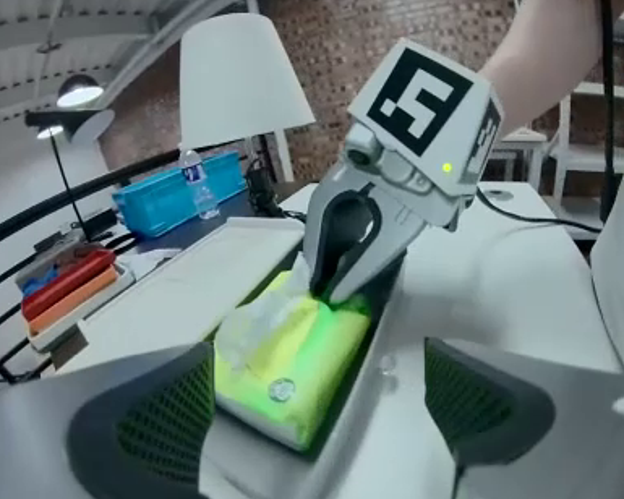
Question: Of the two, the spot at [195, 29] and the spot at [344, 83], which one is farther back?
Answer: The spot at [344, 83].

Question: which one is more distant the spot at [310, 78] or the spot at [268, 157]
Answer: The spot at [268, 157].

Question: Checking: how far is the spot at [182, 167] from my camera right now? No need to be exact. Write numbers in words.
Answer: Sixty-one centimetres.

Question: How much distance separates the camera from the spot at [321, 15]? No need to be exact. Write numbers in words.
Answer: One hundred sixty-five centimetres.

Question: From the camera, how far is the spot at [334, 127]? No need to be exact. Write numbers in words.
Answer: Two hundred eighteen centimetres.

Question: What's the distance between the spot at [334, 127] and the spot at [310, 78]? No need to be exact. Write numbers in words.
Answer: Fifty-four centimetres.

